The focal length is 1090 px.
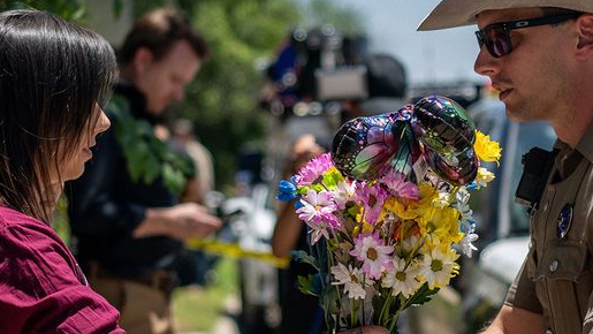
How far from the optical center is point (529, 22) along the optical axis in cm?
274

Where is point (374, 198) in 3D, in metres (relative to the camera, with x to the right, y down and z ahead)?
(0.18, 0.07, 2.56)

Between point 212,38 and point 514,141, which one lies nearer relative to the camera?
point 514,141

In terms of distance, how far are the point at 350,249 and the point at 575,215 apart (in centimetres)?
56

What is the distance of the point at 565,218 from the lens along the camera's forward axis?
2685 mm

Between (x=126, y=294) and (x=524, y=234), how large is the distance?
6.52ft

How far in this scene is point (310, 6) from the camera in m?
64.2

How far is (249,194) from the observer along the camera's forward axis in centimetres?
1436

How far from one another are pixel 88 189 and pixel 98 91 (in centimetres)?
270

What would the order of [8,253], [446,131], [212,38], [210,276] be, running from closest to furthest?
[8,253] → [446,131] → [210,276] → [212,38]

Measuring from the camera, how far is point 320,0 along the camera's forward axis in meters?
66.3

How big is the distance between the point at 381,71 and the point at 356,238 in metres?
3.34

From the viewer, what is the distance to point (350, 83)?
5637mm

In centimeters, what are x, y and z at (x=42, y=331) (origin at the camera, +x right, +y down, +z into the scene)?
(-47, 31, 204)

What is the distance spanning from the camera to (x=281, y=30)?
108ft

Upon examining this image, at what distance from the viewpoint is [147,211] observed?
5.15 meters

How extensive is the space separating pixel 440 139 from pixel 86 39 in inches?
32.5

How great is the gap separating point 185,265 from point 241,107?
77.4 ft

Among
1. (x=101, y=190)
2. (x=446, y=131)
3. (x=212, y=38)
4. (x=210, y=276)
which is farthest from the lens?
(x=212, y=38)

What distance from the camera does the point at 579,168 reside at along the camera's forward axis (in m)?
2.73

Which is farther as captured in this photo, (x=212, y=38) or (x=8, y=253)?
(x=212, y=38)

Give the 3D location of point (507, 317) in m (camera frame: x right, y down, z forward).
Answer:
(0.60, 0.43, 3.12)
